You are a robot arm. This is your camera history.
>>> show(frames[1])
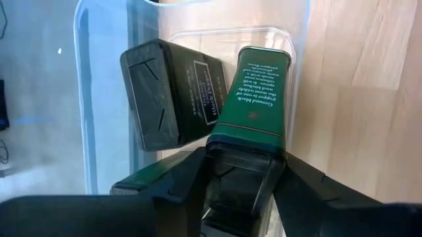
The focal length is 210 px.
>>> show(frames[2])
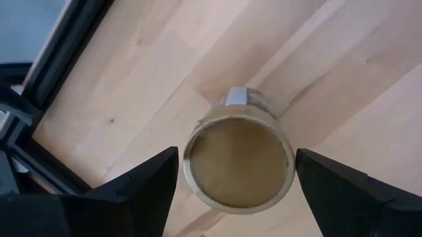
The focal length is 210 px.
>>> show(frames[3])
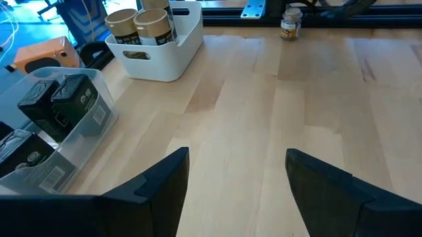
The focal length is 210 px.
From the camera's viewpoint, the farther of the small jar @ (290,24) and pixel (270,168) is the small jar @ (290,24).
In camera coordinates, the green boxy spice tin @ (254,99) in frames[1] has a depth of 3.5 inches.
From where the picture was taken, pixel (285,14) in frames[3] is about 17.4 inches away.
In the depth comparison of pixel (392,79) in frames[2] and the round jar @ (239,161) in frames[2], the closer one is the round jar @ (239,161) in frames[2].
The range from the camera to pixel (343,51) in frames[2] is 7.3 inches.
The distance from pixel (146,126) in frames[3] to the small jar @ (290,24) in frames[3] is 14.0 inches.
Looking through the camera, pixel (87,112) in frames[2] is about 9.6 inches away.
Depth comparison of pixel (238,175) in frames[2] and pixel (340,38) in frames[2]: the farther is pixel (340,38) in frames[2].
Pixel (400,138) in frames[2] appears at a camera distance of 7.8 inches.
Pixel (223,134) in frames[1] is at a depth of 3.1 inches.
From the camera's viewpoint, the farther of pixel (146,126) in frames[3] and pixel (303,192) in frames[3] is pixel (146,126) in frames[3].
